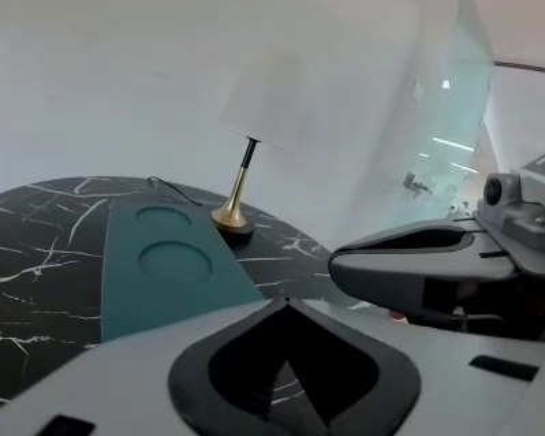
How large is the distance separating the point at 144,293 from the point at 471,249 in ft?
0.774

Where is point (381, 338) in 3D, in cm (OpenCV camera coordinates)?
(4.0, 4.6, 6.6)

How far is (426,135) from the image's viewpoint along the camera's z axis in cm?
87.0

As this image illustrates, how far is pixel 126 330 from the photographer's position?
5.01 inches

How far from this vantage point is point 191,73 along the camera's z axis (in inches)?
18.30

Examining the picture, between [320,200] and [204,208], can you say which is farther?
[320,200]

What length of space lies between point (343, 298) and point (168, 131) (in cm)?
59.8

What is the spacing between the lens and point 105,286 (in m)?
0.149

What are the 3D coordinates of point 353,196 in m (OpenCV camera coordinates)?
(0.374, -0.098, 0.910)

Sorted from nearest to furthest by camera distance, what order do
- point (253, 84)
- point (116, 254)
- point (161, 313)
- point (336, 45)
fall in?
point (161, 313), point (116, 254), point (253, 84), point (336, 45)

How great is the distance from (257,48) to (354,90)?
40.3 cm

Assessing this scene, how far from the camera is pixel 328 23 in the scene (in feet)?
1.658

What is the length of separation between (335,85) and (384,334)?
0.783 m

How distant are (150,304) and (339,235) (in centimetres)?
94.5

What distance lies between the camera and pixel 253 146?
39.8cm

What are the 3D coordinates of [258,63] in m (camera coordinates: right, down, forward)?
(-0.027, -0.271, 0.306)

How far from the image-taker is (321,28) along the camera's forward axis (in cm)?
50.7

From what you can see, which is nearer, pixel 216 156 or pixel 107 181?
pixel 107 181

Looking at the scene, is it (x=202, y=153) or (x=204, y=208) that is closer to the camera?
(x=204, y=208)

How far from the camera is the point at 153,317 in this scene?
14.7 centimetres

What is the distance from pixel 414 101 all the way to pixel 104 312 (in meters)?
1.242

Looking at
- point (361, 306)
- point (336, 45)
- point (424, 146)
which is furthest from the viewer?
point (424, 146)

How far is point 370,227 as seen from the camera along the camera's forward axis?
1.066 meters
